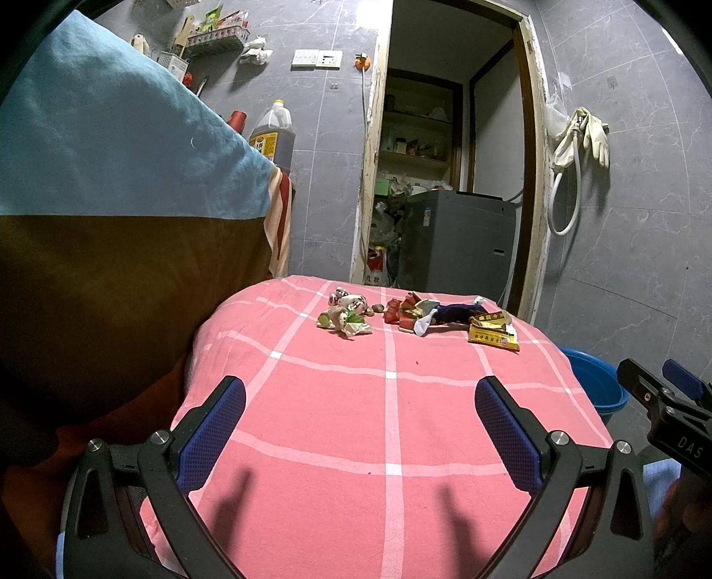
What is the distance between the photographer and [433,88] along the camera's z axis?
1.79m

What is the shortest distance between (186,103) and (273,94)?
0.77 metres

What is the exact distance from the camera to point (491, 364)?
0.27 meters

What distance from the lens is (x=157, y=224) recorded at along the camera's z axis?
18.7 centimetres

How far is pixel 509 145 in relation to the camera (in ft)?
4.20

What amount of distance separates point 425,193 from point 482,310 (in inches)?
44.76

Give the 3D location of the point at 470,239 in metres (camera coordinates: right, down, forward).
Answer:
(0.558, -0.301, 1.250)

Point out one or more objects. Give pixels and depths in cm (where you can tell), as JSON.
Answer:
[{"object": "dark blue wrapper", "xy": [450, 314], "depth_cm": 34.6}, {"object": "grey appliance", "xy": [459, 241], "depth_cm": 124.4}, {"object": "pink checked cloth", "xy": [392, 423], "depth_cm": 18.0}, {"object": "crumpled green-and-white paper", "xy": [347, 323], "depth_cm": 30.0}, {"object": "blue bucket", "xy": [596, 383]}, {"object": "yellow packet", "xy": [494, 336], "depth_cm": 30.3}]

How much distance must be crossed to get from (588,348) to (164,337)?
1.15 m

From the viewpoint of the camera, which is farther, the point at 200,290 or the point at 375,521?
the point at 200,290

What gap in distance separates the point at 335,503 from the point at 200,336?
23.8 cm

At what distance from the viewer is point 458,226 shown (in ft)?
4.02

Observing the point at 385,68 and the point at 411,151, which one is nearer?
the point at 385,68

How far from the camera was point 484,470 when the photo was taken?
13.6 centimetres

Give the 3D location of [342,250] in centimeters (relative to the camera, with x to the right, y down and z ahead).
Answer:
(-4.9, -16.0, 87.1)

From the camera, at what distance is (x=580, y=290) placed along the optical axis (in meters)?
0.78

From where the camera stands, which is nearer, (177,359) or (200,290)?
(177,359)

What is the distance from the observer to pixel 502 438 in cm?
8.0
